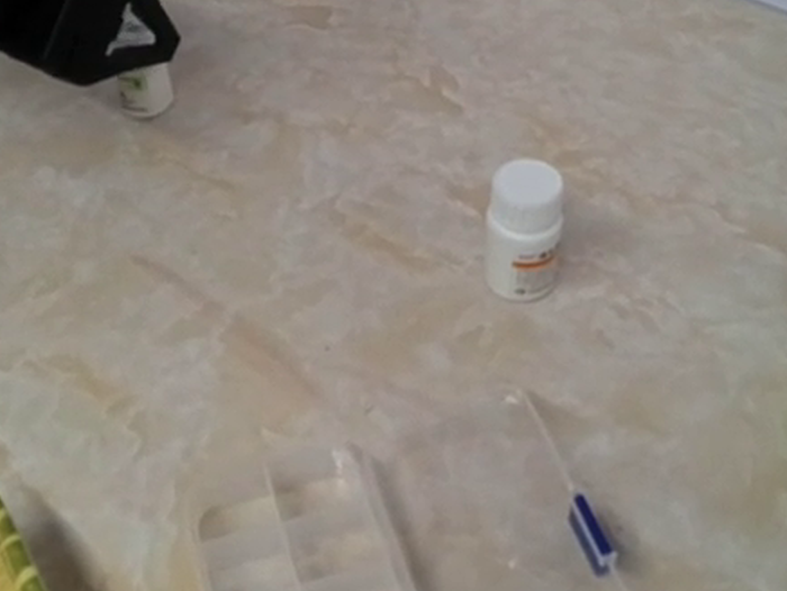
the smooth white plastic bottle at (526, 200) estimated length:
6.3 cm.
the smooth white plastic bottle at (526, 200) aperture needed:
3.1 cm.
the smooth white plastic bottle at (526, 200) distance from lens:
36.7 cm.
